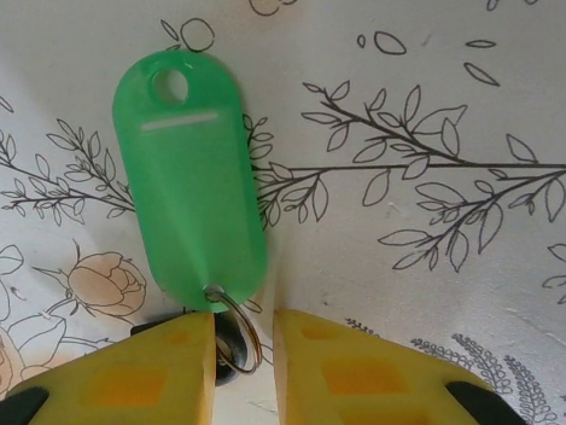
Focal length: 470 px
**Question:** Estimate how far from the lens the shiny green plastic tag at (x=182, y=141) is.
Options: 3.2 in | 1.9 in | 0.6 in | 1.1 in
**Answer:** 3.2 in

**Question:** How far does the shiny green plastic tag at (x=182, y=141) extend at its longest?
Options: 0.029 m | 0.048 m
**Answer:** 0.048 m

